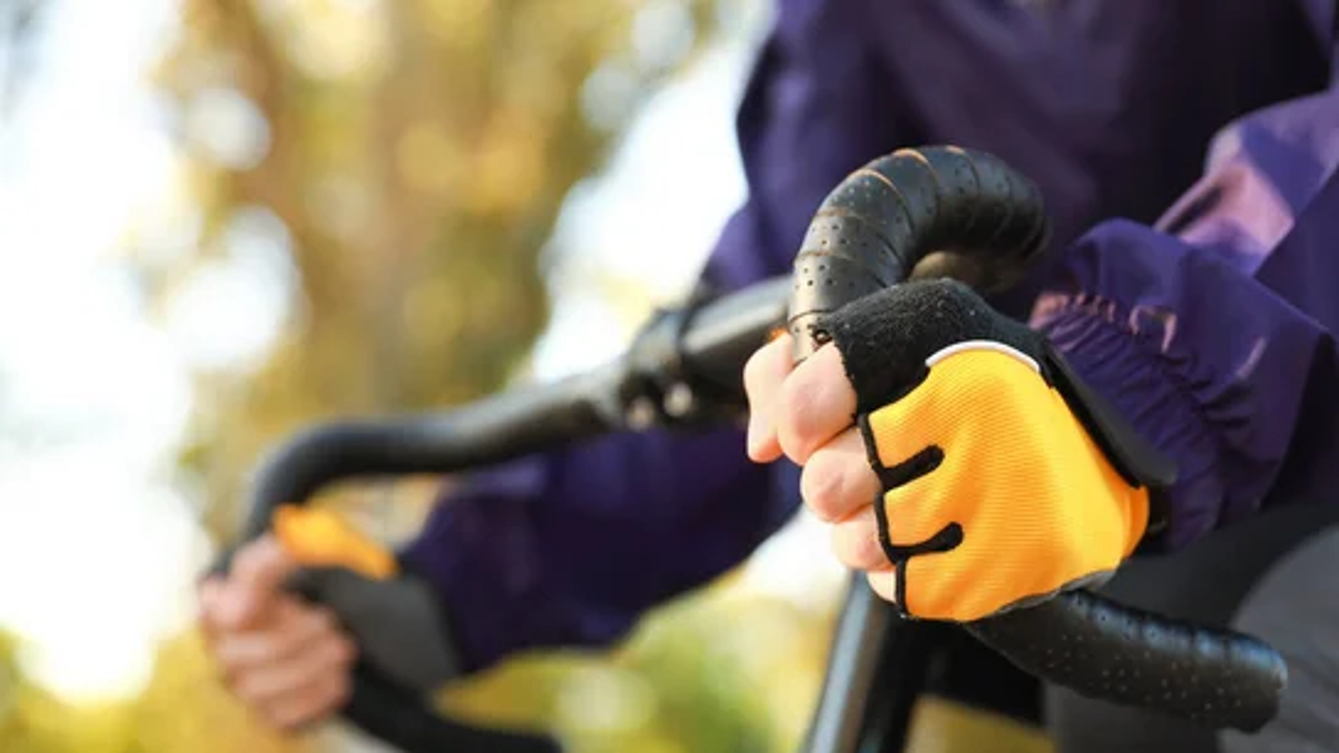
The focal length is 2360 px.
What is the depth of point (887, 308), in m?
0.67
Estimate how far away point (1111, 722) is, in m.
0.87
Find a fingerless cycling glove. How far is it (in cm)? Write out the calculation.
Pixel: (988, 454)
Edges: (870, 296), (1084, 584)
Span in pixels = sqrt((1084 - 870)**2 + (584 - 296)**2) = 359 px
Actual span ~ 10.2 cm
Depth = focal length * actual span / span in pixels = 2360 * 10.2 / 359 = 67.1 cm
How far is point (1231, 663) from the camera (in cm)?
72.0
